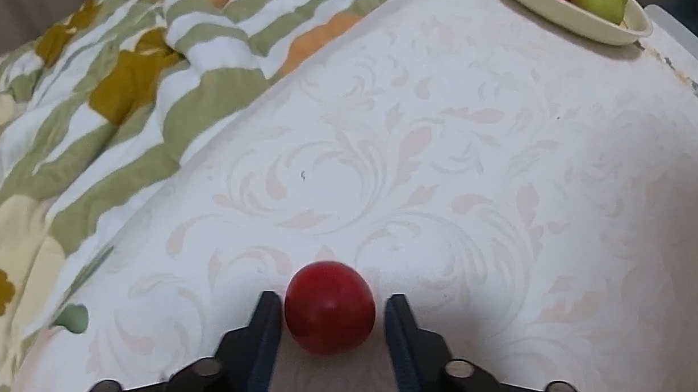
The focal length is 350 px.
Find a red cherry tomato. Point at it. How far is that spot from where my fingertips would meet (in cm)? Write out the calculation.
Where the fingertips would meet: at (334, 304), depth ~ 13.1 cm
Red cherry tomato: at (329, 305), depth ~ 10.5 cm
Forward = object depth - fingertip depth = 10.5 - 13.1 = -2.6 cm
Right of the fingertips ~ -0.2 cm
Down from the fingertips ~ -0.6 cm
Straight-line distance = sqrt(forward**2 + right**2 + down**2) = sqrt((-2.6)**2 + (-0.2)**2 + (-0.6)**2) = 2.7 cm
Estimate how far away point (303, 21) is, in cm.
51.9
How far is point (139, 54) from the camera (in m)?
0.46
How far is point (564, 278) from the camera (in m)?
0.13
